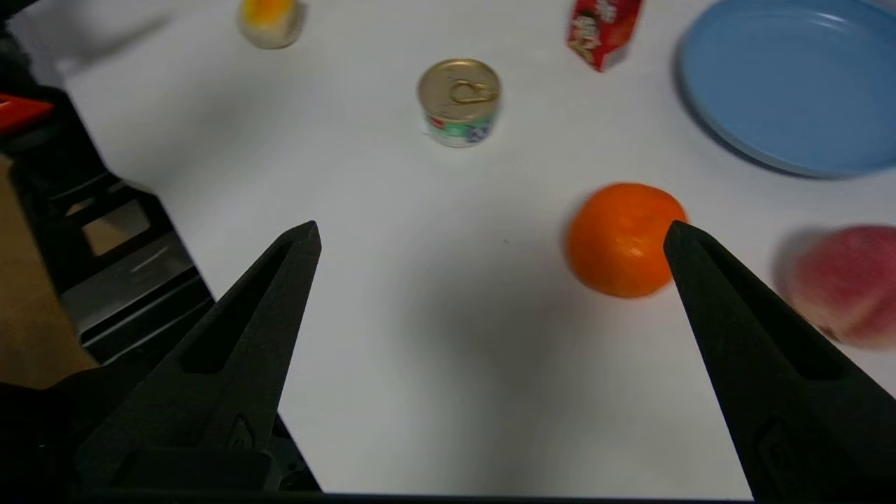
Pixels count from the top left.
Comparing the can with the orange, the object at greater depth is the can.
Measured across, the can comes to 0.06 m.
